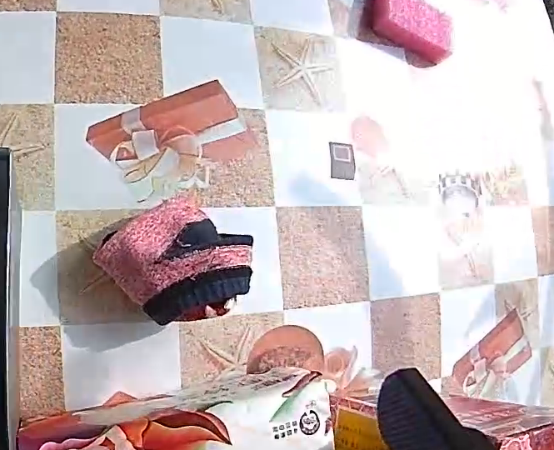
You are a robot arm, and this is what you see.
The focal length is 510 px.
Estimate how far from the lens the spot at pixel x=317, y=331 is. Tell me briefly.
Measured from the camera, the spot at pixel x=317, y=331 is 32.0 cm away.
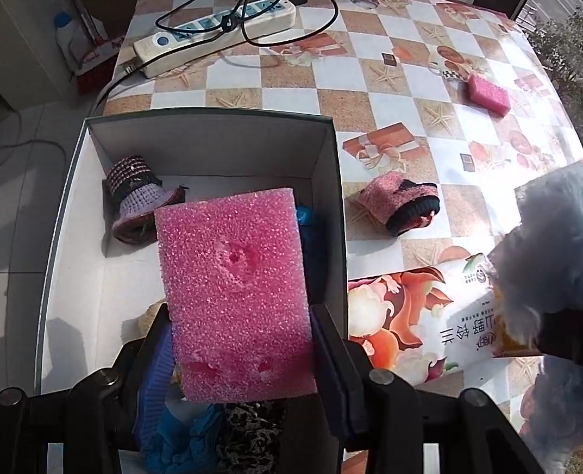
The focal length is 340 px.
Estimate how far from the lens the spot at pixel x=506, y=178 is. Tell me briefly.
Measured from the camera, the spot at pixel x=506, y=178 is 37.5 cm away.
